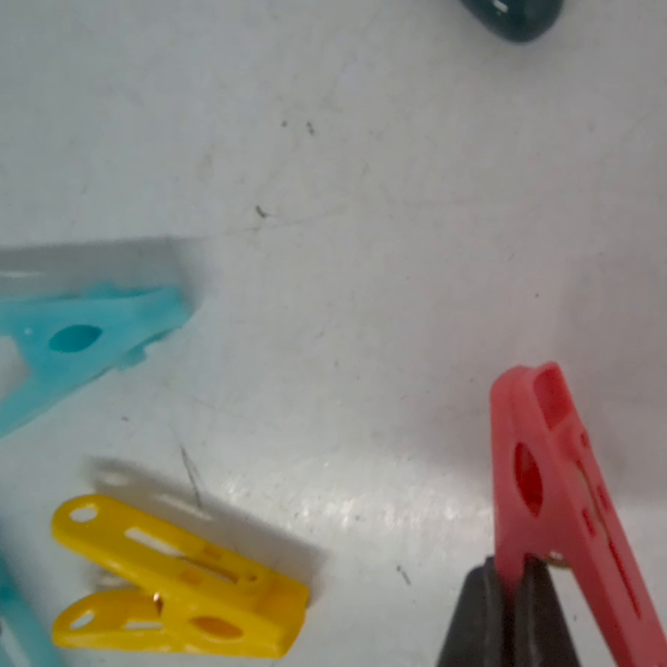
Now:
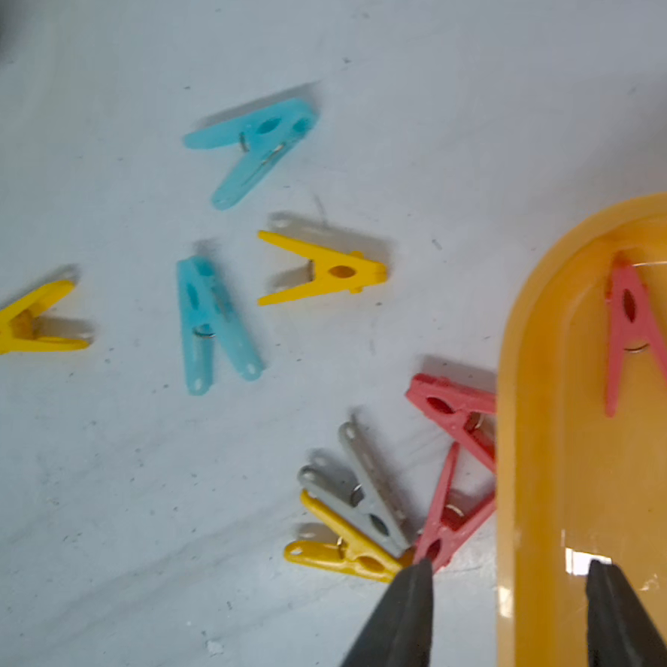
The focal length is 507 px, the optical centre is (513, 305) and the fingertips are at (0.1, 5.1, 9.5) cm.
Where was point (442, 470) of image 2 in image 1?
out of view
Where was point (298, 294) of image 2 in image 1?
[130, 642]
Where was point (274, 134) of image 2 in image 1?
[85, 355]
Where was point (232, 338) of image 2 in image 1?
[4, 662]
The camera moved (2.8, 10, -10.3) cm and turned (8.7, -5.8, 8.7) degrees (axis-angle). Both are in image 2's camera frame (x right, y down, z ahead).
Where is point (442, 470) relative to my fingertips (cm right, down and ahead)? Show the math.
Match in image 1: out of view, so can't triangulate
Depth ≈ 21.0 cm
Right of the camera ≈ -2.9 cm
Down from the camera ≈ 6.4 cm
From the fingertips = (right, down, depth) − fingertips = (-2.9, 6.4, 21.0) − (0.1, 5.1, 9.5) = (-3.0, 1.3, 11.5) cm
Between the fingers? no
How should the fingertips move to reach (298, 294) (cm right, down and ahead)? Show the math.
Match in image 1: (130, 642)
Lens distortion: small
Corrected for the turn = (130, 642) rotated by (-8.7, 5.8, -8.7) degrees = (225, 794)
Shift in y = 794 − 294 = 500 px
Pixels from centre = 794 − 305 = 489 px
Depth = (focal length × move down − pixels from centre × move ahead) ÷ shift = (507 × 10 − 489 × (-10.3)) ÷ 500 = (5070 − (-5036.7)) ÷ 500 = 10106.7 ÷ 500 = 20.2 cm
Right of the camera = (x − centre x) × depth ÷ focal length = (298 − 513) × 20.2 ÷ 507 = -8.6 cm
Down from the camera = (y − centre y) × depth ÷ focal length = (294 − 305) × 20.2 ÷ 507 = -0.4 cm
From the fingertips = (right, down, depth) − fingertips = (-8.6, -0.4, 20.2) − (0.1, 5.1, 9.5) = (-8.7, -5.5, 10.7) cm
Between the fingers? no
